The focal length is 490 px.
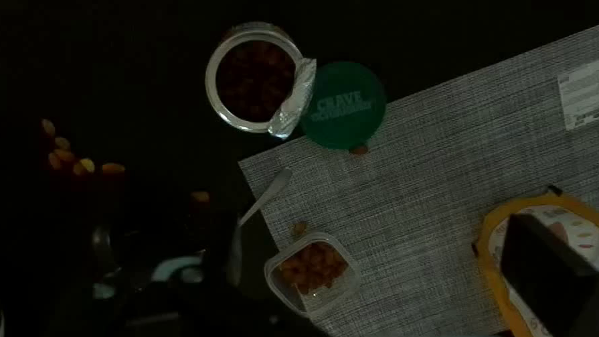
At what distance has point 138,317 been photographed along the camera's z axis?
0.350ft

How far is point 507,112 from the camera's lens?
50.8 centimetres

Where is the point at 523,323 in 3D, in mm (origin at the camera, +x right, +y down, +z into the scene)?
(209, 145, 466)

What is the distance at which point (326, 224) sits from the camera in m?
0.541

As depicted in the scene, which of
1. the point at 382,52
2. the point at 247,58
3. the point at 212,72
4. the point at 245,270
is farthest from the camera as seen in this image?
the point at 245,270

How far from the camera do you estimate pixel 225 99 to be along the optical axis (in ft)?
1.423

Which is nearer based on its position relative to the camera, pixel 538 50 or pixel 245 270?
pixel 538 50

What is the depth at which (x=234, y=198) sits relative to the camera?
52.0 cm

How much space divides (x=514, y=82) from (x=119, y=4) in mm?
382

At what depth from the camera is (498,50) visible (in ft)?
1.581

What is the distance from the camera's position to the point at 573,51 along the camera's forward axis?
0.489 meters

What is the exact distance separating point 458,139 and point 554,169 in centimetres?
11.6

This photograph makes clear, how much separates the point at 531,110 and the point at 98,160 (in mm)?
442

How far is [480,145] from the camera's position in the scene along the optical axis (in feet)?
1.703

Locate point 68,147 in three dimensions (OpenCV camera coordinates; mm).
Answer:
(-232, -21, 484)

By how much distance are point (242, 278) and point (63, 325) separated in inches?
18.79

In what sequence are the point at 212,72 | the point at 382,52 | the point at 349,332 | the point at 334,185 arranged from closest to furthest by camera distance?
the point at 212,72
the point at 382,52
the point at 334,185
the point at 349,332

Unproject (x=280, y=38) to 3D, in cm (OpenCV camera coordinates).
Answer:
(-1.6, -10.7, 40.7)

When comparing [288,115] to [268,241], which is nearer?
[288,115]

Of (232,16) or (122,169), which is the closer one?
(232,16)

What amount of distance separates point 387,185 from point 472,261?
149 millimetres

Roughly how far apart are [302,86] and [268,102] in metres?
0.051

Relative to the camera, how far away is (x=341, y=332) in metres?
0.602
